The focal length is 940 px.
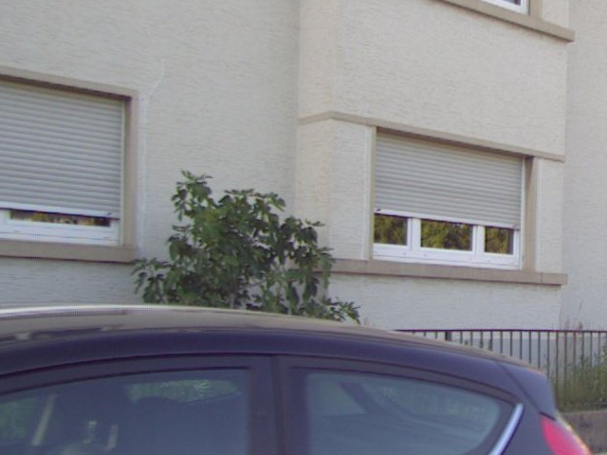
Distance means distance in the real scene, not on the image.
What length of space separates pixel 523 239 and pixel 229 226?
441 centimetres

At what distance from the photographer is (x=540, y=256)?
1153 centimetres

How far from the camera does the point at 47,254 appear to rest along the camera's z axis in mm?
9075

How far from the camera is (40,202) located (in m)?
9.24

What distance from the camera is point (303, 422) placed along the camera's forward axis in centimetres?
313

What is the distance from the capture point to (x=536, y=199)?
1147 centimetres

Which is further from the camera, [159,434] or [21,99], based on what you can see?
[21,99]

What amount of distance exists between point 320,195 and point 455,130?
1845 millimetres

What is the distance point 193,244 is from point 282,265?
149cm

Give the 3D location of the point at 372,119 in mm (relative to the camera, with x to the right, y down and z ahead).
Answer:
(752, -1097, 10195)

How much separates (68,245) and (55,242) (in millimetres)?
122

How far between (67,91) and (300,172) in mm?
2412

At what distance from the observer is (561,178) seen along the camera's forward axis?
12.7 metres

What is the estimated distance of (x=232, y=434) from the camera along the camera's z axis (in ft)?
11.2

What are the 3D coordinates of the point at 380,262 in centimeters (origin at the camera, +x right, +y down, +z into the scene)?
(84, 35, 1014)

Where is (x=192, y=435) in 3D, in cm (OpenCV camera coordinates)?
(-37, 70, 333)

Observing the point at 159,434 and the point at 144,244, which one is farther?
the point at 144,244

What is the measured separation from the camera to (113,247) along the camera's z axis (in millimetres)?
9364

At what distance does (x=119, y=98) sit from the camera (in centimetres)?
968

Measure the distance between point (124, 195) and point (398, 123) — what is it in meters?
2.93

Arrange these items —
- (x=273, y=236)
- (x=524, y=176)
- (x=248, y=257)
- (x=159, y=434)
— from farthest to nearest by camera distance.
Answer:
(x=524, y=176), (x=273, y=236), (x=248, y=257), (x=159, y=434)

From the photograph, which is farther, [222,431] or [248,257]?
[248,257]

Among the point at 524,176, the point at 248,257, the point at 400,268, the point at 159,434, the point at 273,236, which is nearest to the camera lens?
the point at 159,434
